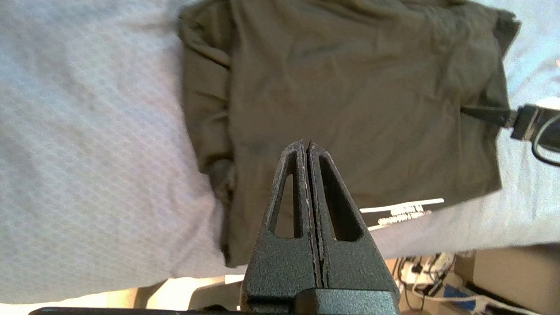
(1) When you look at this photo, can you tell me which of the two, the spot at pixel (428, 87) or the spot at pixel (340, 226), is positioned farther away from the camera that took it?
Solution: the spot at pixel (428, 87)
(2) closer to camera: the spot at pixel (42, 92) or the spot at pixel (543, 278)?
Solution: the spot at pixel (42, 92)
(3) Which is closest to the camera between the spot at pixel (377, 57) and the spot at pixel (449, 199)?
Solution: the spot at pixel (377, 57)
(4) How far away from the viewer does the spot at pixel (97, 262) sit?
Solution: ~26.3 cm
(5) how far apart the spot at pixel (449, 199) and the spot at pixel (97, 262)
Solution: ~47.6 cm
